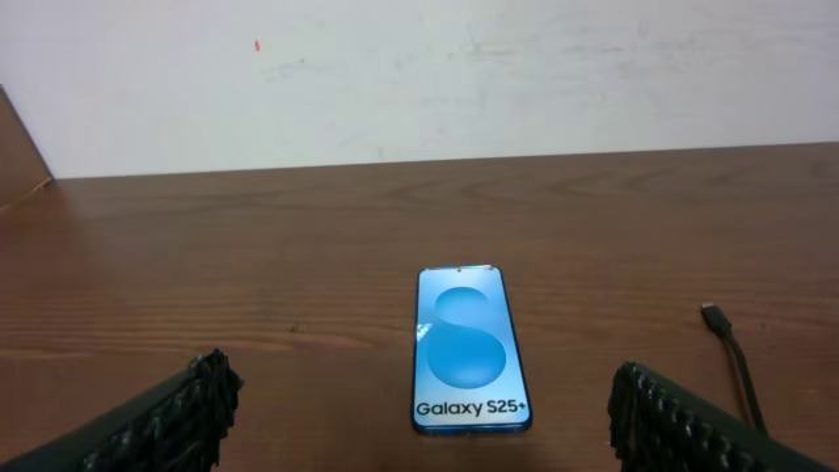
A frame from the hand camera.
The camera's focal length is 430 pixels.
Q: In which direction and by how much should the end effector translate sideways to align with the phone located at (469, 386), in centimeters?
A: 3.1 cm right
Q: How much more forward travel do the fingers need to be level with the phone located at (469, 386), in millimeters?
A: 137 mm
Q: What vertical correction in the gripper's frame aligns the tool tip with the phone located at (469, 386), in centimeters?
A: 13.9 cm down
